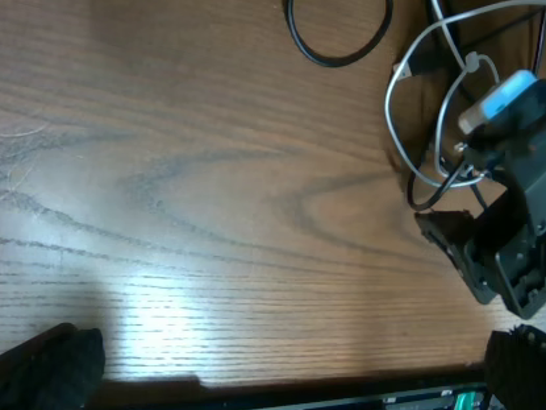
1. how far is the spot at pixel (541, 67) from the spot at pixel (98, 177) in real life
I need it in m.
~0.385 meters
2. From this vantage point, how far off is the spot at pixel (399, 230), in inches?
The spot at pixel (399, 230) sits about 14.6 inches away.
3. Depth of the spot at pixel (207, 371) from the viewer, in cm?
It's 35.0 centimeters away.
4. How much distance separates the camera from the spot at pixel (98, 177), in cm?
Close to 28.2 centimeters.
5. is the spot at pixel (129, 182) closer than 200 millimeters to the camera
No.
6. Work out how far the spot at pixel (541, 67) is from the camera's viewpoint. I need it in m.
0.372 meters or so.
